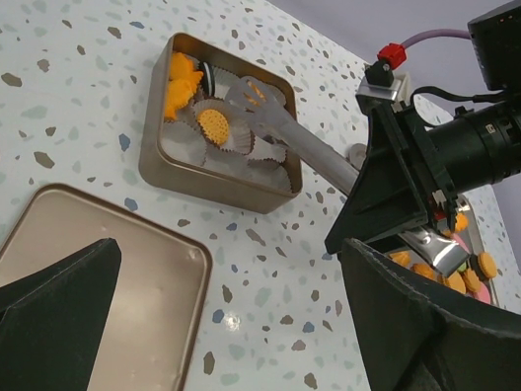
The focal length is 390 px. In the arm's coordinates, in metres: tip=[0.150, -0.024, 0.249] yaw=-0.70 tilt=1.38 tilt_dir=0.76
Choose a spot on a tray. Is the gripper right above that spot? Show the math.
Tray: at (139, 372)
Where the gripper would land: (91, 329)
Error right in the image ≈ 0.046 m
Error up in the image ≈ -0.033 m
Image right, in the arm's axes = (cos(yaw), sin(yaw)) = (cos(-0.70), sin(-0.70)) = (0.765, -0.644)
Image up, in the arm's axes = (-sin(yaw), cos(yaw)) = (0.644, 0.765)
Move = error right × image right + error up × image up = 0.046 × (0.765, -0.644) + (-0.033) × (0.644, 0.765) = (0.014, -0.055) m
Goal = tip + move = (0.150, -0.024) + (0.014, -0.055) = (0.164, -0.079) m
Distance to move = √(0.014² + (-0.055)²) = 0.057 m
Lined up (within 0.02 m)? 0.057 ≥ 0.02, so no
